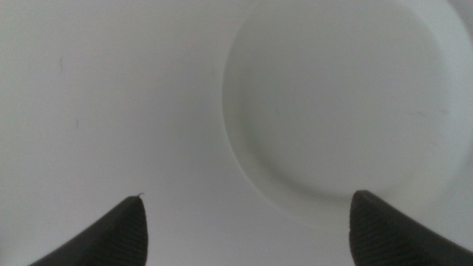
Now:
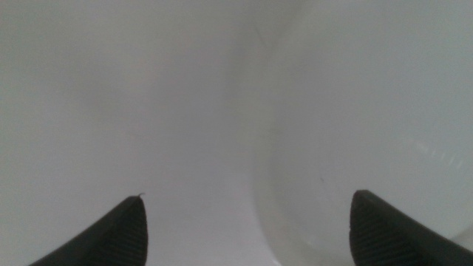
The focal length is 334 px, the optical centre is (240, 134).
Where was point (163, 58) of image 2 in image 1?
out of view
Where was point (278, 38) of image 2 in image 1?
out of view
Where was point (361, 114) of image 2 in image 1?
out of view
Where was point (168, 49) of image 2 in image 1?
out of view
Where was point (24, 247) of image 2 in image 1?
[383, 28]
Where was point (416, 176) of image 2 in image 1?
out of view
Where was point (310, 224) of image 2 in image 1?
out of view
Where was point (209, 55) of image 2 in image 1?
out of view
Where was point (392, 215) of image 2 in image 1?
on the gripper
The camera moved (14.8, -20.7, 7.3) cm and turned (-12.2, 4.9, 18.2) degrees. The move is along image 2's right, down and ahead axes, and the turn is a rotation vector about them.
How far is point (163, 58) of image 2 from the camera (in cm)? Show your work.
In image 1: out of view, so can't triangulate
Estimated depth ≈ 14.4 cm
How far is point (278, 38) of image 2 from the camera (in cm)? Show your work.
In image 1: out of view, so can't triangulate
Estimated depth ≈ 14.6 cm
